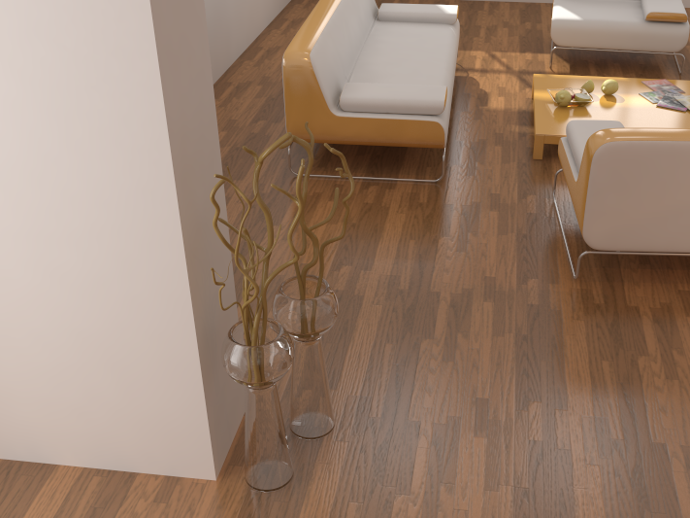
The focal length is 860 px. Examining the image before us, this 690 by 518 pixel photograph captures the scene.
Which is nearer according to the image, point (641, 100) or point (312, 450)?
point (312, 450)

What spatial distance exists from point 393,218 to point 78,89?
2225mm

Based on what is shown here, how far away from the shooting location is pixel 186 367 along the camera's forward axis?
96.9 inches

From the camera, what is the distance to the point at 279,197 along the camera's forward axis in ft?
14.2

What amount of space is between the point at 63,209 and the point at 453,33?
12.6 ft

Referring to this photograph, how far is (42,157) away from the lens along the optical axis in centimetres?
219

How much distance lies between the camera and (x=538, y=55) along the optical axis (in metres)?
6.22

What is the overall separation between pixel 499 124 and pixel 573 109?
450mm

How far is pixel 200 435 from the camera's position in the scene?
102 inches

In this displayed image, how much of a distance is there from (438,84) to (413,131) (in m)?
0.52

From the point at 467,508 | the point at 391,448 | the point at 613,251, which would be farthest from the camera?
the point at 613,251

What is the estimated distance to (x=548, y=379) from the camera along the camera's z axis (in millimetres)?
3037

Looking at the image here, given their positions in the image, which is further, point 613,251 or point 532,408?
point 613,251

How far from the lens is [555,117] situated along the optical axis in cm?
478

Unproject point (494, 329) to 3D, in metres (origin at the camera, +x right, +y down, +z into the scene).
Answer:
(0.58, 0.27, 3.31)

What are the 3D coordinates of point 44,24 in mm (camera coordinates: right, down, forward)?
(-688, -536, 2006)

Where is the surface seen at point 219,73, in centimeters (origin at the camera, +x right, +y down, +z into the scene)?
(-85, -127, 591)

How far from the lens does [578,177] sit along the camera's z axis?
3.52m

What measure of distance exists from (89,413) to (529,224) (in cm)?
224

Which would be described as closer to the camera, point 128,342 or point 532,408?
point 128,342

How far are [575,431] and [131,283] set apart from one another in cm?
149

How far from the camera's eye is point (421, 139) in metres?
4.32

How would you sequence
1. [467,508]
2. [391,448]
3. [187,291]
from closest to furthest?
[187,291]
[467,508]
[391,448]
